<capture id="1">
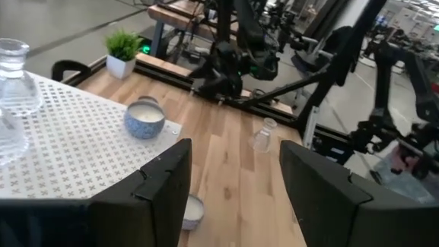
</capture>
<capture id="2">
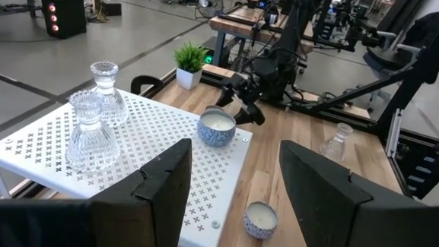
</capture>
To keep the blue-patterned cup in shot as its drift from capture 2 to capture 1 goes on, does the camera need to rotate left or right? left
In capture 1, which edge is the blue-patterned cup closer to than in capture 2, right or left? left
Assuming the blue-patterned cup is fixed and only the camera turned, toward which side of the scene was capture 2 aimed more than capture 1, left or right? left
